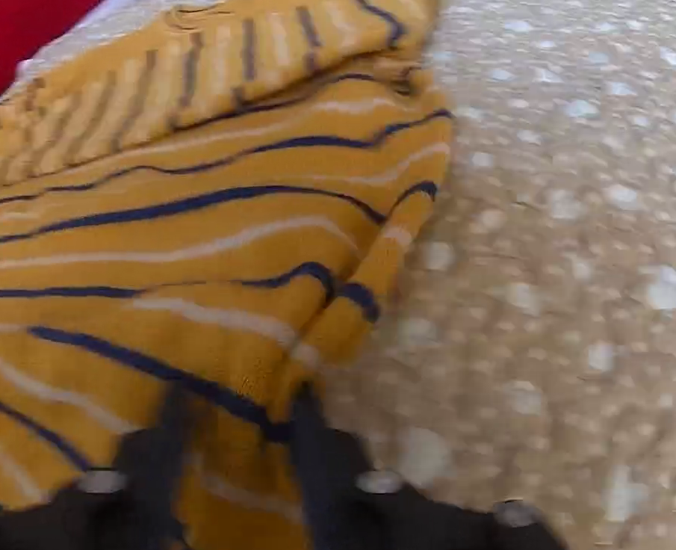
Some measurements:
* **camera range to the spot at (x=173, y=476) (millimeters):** 81
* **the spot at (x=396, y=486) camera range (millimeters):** 80
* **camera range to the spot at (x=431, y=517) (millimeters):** 72
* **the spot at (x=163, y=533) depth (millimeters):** 65
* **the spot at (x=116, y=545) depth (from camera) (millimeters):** 61
